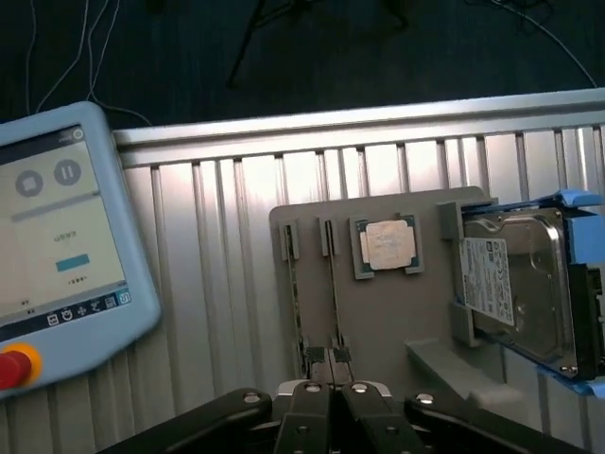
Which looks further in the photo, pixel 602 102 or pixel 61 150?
pixel 602 102

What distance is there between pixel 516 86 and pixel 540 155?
1.034 metres

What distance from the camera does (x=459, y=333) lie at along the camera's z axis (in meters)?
0.337

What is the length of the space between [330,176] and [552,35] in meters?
1.317

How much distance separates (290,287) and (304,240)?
4.6 cm

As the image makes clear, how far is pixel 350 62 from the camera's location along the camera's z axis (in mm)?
1176

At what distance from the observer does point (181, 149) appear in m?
0.357

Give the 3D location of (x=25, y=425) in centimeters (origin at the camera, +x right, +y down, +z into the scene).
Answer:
(-26.1, 18.3, 34.9)

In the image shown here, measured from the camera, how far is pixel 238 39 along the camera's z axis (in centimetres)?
117.5

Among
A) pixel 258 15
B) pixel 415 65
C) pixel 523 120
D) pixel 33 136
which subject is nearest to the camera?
pixel 33 136

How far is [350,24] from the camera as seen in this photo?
1.183m

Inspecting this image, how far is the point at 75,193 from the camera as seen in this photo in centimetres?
32.3

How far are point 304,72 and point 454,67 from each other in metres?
0.484

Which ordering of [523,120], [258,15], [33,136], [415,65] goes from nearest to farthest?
[33,136] → [523,120] → [258,15] → [415,65]

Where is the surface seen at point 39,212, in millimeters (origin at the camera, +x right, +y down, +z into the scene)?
(-230, -17, 323)

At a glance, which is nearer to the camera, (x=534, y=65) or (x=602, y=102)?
(x=602, y=102)

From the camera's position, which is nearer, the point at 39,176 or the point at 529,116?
the point at 39,176

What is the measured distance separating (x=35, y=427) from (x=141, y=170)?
10.37 inches

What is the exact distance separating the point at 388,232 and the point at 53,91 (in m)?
1.307

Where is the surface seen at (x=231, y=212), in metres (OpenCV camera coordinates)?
(-0.067, -0.018, 0.357)

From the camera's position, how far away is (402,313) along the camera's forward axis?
1.160 ft

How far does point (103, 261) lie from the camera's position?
321 millimetres

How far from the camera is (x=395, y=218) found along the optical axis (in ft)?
1.161
